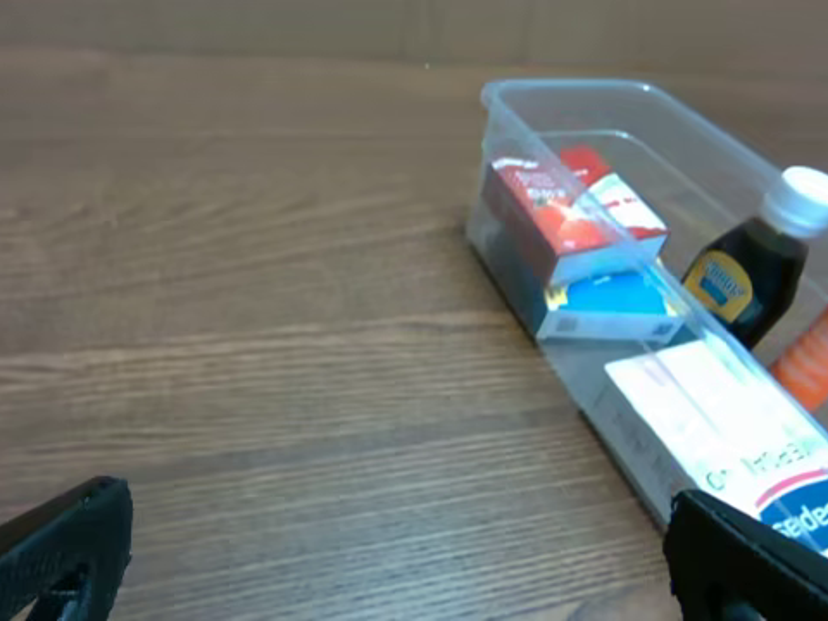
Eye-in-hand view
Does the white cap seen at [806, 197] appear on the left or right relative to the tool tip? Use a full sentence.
Relative to my fingers, the white cap seen at [806, 197] is on my right.
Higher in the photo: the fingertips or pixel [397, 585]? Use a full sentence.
In the photo, the fingertips appear higher than pixel [397, 585].
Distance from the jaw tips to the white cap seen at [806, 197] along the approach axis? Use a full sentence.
The gripper's remaining advance to be level with the white cap seen at [806, 197] is 17.7 cm.
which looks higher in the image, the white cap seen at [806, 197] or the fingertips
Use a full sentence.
The white cap seen at [806, 197] is higher in the image.
